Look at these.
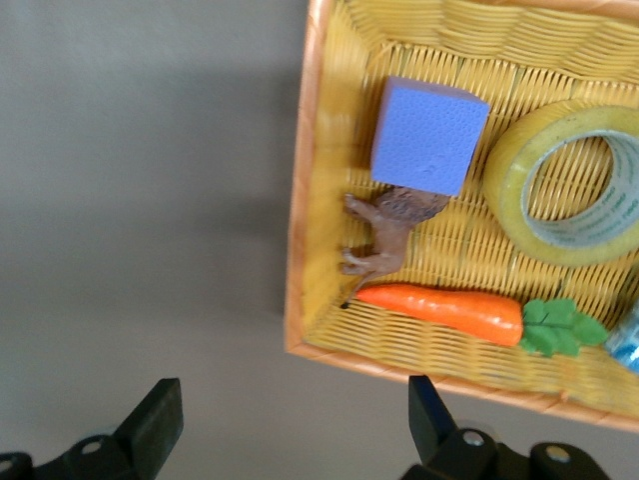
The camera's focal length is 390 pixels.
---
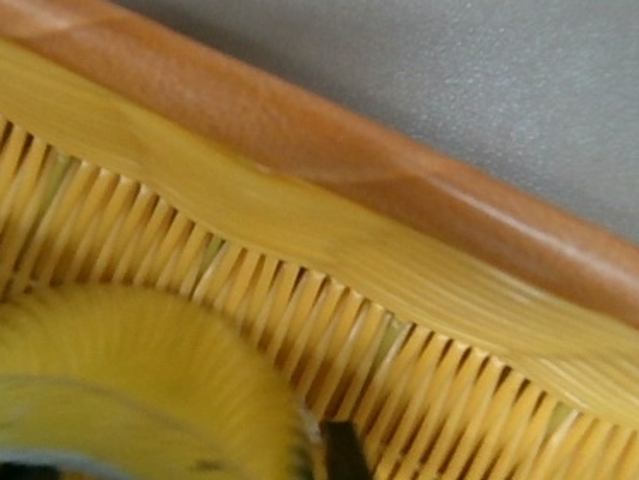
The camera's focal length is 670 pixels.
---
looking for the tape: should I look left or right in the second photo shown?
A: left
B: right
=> A
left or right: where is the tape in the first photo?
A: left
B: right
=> B
